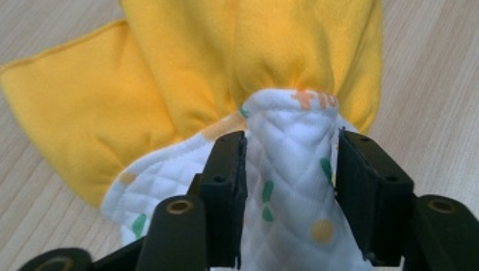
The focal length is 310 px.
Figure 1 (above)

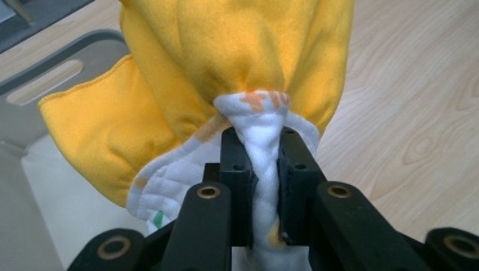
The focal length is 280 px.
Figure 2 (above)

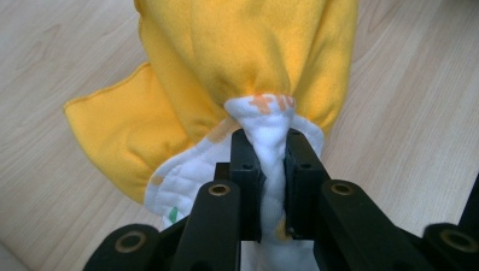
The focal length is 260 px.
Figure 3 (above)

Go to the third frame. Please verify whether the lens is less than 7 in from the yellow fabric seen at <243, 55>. Yes
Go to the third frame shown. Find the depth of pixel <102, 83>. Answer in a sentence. The camera is separated from pixel <102, 83> by 10 in.
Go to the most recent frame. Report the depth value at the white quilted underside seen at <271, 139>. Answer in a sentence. From the lens, the white quilted underside seen at <271, 139> is about 3 in away.
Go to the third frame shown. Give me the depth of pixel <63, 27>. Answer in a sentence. The depth of pixel <63, 27> is 11 in.
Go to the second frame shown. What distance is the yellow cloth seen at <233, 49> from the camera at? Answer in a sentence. The photo places the yellow cloth seen at <233, 49> at a depth of 3 in.
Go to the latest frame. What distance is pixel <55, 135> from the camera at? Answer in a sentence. From the lens, pixel <55, 135> is about 9 in away.
